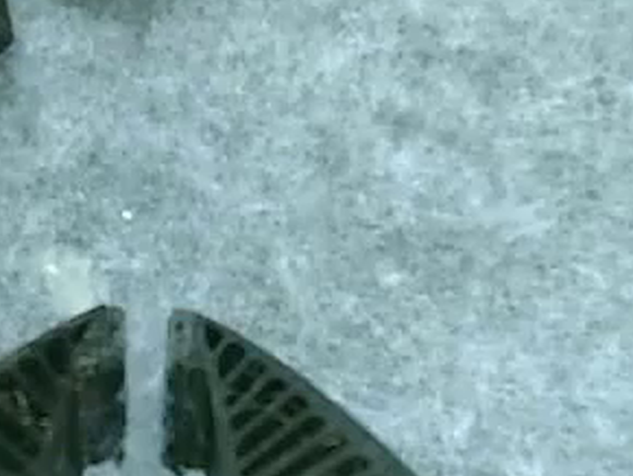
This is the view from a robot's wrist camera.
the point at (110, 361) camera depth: 11cm
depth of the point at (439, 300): 14cm
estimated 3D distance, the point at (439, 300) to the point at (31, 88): 7cm
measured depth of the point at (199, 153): 14cm
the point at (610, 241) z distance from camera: 14cm
